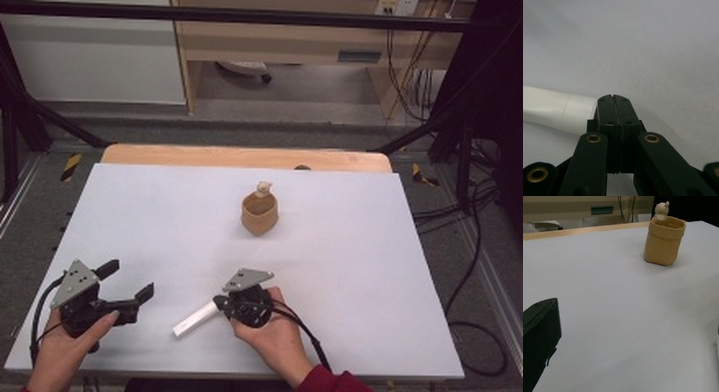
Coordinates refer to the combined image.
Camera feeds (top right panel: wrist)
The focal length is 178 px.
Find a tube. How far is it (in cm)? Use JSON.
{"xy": [530, 106], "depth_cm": 11.0}
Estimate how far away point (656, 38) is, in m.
0.16
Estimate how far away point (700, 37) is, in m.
0.15
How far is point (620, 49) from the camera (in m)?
0.15
